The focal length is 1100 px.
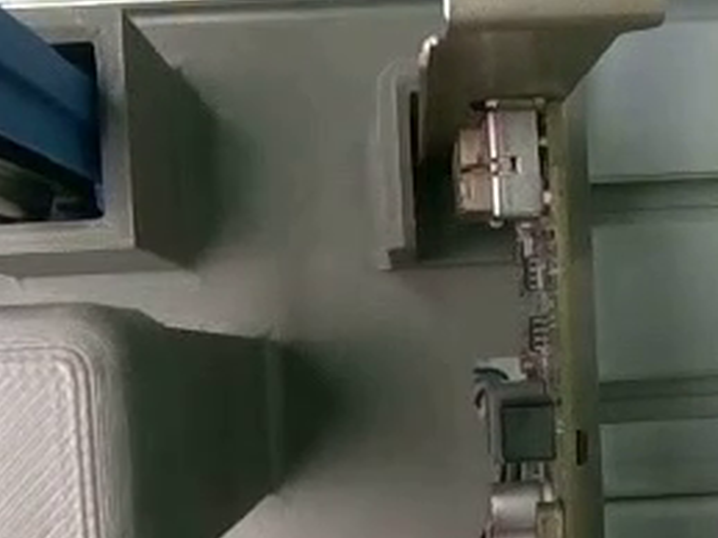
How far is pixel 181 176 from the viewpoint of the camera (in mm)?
209

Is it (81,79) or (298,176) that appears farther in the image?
(298,176)

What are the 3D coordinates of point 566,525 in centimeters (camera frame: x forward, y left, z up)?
(13.5, -2.6, -3.3)

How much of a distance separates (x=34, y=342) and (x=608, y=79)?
167 millimetres

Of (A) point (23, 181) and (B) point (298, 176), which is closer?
(A) point (23, 181)

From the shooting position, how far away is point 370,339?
21.6 cm

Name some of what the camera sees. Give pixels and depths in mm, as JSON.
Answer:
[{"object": "gpu", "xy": [550, 414], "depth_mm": 136}]

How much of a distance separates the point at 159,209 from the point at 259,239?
0.099ft

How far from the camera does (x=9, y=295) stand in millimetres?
217

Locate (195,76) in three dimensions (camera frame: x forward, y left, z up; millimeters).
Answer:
(224, 31, 37)

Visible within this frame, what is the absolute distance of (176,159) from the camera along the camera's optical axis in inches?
8.07

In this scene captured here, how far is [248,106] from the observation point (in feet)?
0.729

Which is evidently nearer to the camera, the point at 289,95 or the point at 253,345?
the point at 253,345

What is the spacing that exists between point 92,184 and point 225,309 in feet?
0.155

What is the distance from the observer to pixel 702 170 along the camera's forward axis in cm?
21.7

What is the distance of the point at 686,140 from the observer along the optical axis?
8.59 inches

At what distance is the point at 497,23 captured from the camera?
9.7 centimetres

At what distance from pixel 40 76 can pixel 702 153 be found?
0.417 ft
